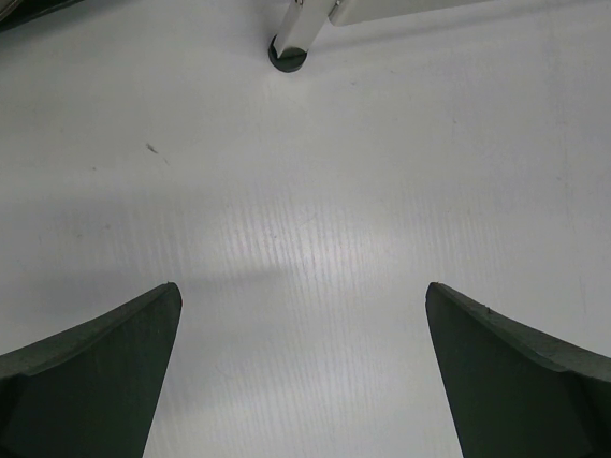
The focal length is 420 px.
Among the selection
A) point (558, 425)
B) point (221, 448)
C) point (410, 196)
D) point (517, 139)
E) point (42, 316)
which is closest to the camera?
point (558, 425)

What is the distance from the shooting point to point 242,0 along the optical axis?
0.264 meters

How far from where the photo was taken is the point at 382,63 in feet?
0.943

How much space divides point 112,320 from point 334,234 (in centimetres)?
18.3

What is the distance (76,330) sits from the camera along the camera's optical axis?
3.84 inches

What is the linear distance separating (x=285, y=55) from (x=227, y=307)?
0.518ft

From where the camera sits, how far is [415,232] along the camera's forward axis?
289 millimetres

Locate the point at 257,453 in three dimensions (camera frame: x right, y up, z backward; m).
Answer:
(-0.030, -0.139, -0.254)

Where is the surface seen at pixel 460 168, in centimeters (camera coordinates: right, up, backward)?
(11.0, 4.3, -30.0)

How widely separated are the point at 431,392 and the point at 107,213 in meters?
0.238

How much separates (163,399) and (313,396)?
91mm

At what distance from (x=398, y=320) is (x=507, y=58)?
0.209 metres

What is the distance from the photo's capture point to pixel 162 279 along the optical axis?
0.803ft

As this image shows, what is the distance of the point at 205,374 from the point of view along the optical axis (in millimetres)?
248

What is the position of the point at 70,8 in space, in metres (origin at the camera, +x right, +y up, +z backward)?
(-0.132, 0.124, -0.239)

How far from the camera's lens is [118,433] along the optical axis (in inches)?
3.92

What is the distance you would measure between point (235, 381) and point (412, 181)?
174mm

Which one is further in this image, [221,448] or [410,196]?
[410,196]

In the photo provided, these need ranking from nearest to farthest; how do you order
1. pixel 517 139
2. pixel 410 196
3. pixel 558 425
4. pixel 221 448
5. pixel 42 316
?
pixel 558 425
pixel 42 316
pixel 221 448
pixel 410 196
pixel 517 139

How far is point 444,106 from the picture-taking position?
0.979 ft

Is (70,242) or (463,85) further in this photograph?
(463,85)

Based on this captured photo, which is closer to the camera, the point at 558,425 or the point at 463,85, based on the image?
the point at 558,425

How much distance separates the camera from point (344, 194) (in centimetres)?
27.6
